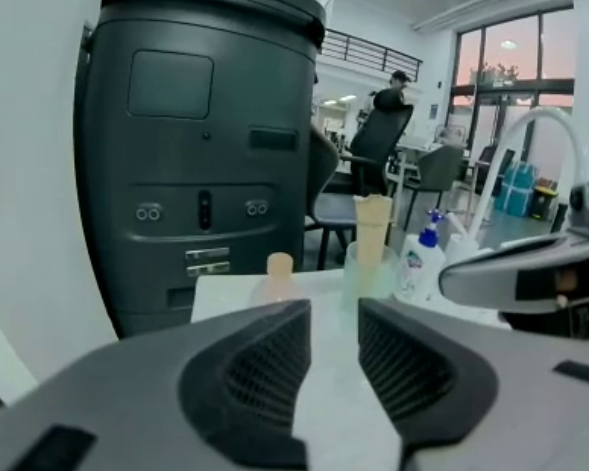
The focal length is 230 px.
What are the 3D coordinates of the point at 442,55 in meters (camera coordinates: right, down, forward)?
(3.878, -4.729, 4.080)

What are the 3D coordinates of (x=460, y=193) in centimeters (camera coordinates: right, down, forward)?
(260.3, -57.0, 298.2)

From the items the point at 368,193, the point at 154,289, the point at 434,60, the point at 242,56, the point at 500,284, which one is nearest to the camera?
the point at 500,284

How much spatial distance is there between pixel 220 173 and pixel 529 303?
493mm

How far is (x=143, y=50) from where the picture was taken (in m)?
0.300

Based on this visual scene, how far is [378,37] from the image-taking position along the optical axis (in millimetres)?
4231

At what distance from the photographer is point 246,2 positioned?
30.2cm

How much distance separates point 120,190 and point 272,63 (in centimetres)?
39.9

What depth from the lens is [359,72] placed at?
476.3 cm

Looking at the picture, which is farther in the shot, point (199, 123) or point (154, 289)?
point (154, 289)

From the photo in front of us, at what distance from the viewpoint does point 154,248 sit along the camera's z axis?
0.463m

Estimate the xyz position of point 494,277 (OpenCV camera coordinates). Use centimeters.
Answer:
(12.0, 3.2, 11.1)

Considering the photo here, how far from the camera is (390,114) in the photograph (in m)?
1.299

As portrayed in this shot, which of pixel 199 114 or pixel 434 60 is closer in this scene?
pixel 199 114

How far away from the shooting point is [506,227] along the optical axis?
2518 mm

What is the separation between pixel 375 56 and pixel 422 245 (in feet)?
21.588

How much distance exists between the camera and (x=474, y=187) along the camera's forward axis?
227.1cm

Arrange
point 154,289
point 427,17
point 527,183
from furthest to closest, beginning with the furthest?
point 427,17, point 527,183, point 154,289

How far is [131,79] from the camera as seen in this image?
12.51 inches

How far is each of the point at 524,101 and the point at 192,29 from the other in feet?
19.279

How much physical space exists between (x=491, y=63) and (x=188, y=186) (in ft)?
21.627

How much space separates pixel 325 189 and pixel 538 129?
16.190 ft

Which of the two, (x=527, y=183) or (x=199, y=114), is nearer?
(x=199, y=114)
